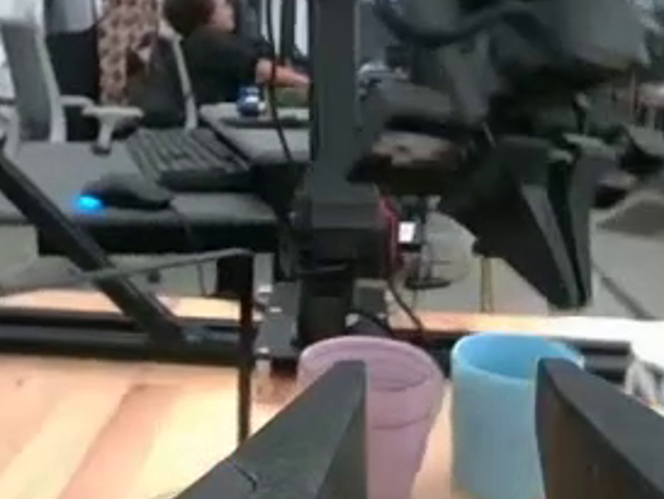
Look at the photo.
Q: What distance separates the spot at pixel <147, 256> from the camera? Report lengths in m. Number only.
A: 1.03
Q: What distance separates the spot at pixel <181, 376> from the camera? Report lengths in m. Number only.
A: 0.73
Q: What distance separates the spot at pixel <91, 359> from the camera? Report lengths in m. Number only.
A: 0.76
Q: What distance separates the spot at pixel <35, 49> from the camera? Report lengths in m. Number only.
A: 3.12
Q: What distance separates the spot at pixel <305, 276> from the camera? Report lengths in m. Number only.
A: 0.71
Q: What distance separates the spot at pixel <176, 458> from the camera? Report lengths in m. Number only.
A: 0.58
